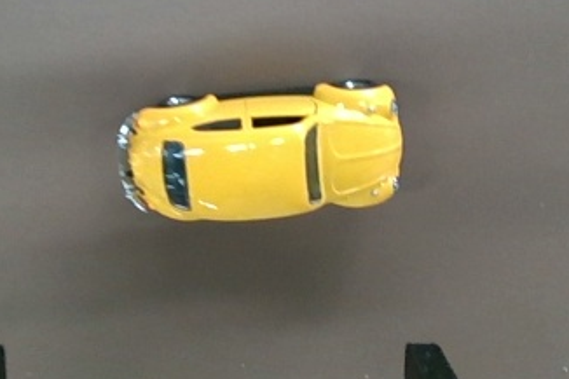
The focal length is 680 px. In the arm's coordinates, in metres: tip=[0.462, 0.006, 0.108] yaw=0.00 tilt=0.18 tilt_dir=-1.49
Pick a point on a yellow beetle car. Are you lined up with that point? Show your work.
Yellow beetle car: at (257, 154)
Where the gripper would land: (217, 212)
Error right in the image: about 0.014 m
Error up in the image: about 0.021 m
Image right, in the arm's axes = (cos(yaw), sin(yaw)) = (cos(0.00), sin(0.00)) = (1.000, 0.000)
Image up, in the arm's axes = (-sin(yaw), cos(yaw)) = (0.000, 1.000)
Move = error right * image right + error up * image up = 0.014 * (1.000, 0.000) + 0.021 * (0.000, 1.000) = (0.014, 0.021) m
Target = tip + move = (0.462, 0.006) + (0.014, 0.021) = (0.476, 0.027) m
Length of the move = sqrt(0.014^2 + 0.021^2) = 0.025 m
Lined up (within 0.02 m)? 0.025 >= 0.02, so no
